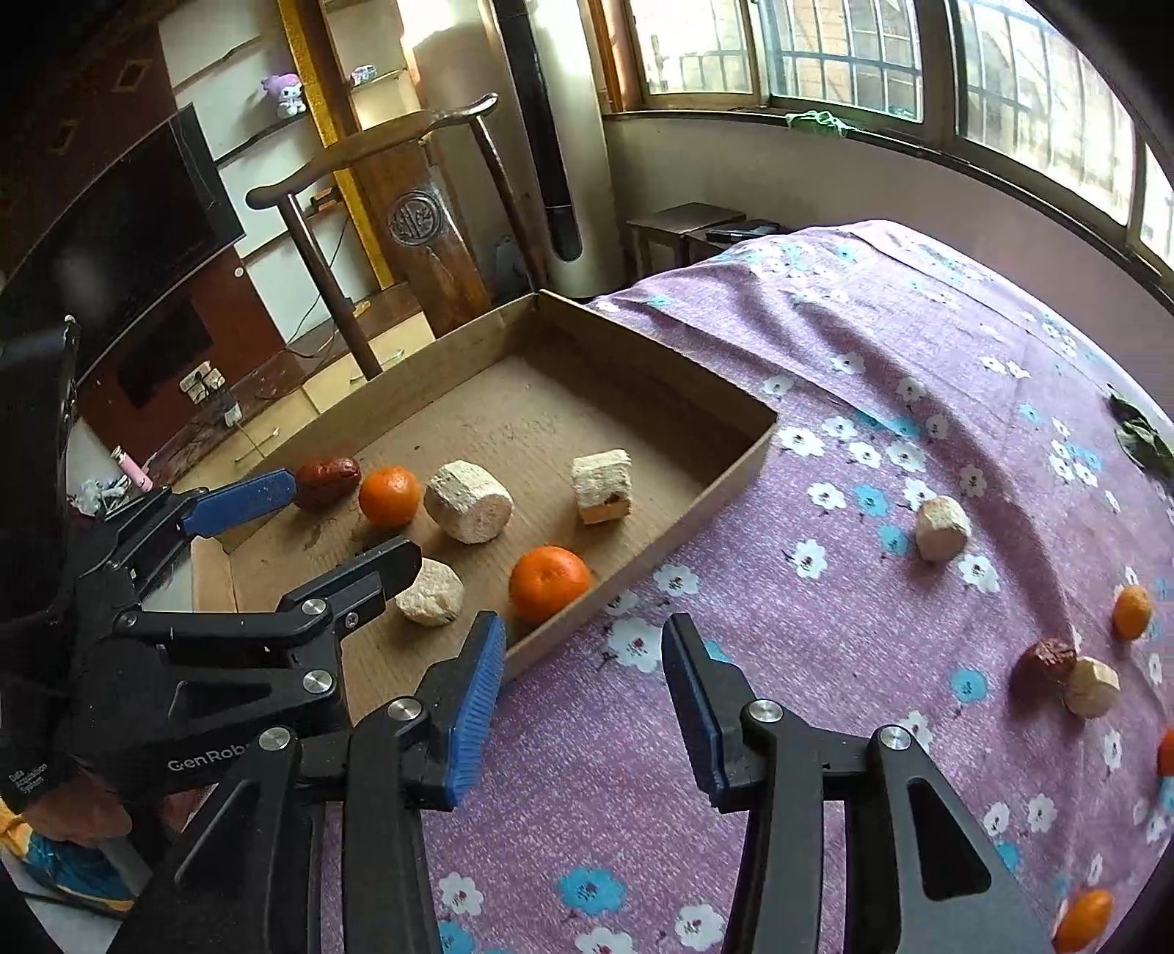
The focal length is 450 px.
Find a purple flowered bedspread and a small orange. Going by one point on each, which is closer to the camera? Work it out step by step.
Purple flowered bedspread: pixel (910, 376), depth ≈ 23.2 cm
Small orange: pixel (548, 577), depth ≈ 17.5 cm
Compare the depths: 17.5 < 23.2
Closer: small orange
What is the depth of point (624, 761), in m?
0.16
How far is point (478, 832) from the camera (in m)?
0.14
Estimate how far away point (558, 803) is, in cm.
14.9
